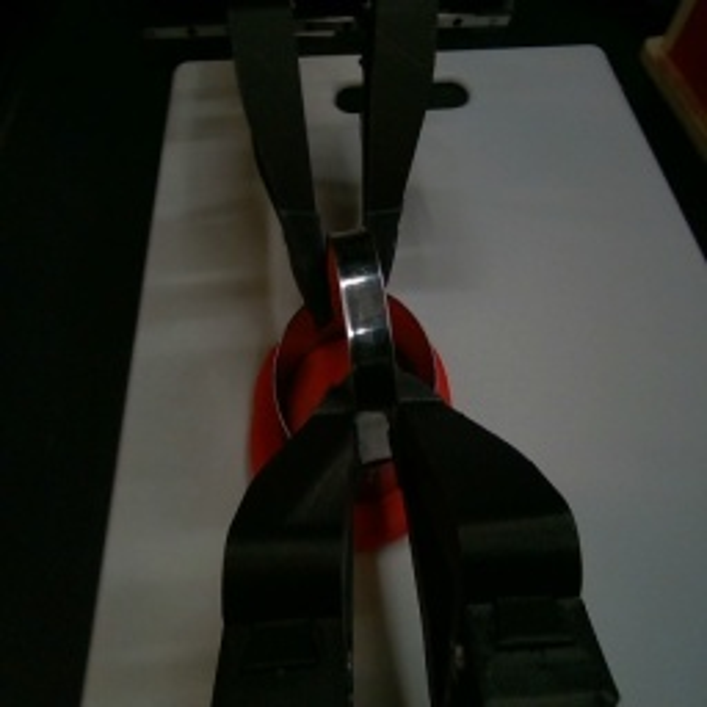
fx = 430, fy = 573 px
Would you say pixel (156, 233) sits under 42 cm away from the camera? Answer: Yes.
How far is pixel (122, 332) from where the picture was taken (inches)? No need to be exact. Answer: 7 in.
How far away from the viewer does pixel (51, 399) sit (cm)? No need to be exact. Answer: 18 cm.
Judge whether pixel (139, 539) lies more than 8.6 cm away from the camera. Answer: Yes.
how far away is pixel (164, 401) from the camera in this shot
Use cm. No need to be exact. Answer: 18 cm.
